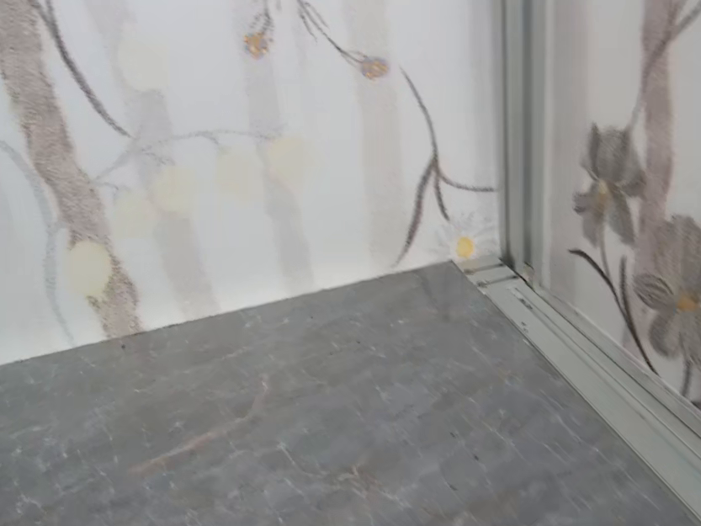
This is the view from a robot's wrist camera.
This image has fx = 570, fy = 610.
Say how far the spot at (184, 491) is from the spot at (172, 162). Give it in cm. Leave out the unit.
27.6

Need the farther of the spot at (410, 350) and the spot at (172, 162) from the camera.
spot at (172, 162)

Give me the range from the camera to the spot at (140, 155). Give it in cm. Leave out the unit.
50.0

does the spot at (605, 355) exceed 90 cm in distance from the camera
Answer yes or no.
no

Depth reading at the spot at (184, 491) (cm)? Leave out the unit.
32.2

